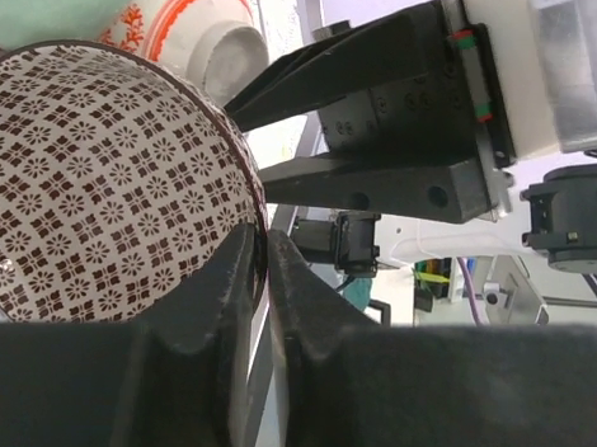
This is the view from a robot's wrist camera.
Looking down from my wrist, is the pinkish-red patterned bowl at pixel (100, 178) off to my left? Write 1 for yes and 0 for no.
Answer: 1
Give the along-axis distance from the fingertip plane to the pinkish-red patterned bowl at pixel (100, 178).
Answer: Ignoring sideways offset, the pinkish-red patterned bowl at pixel (100, 178) is ahead of the fingertips along the tool axis by 37 millimetres.
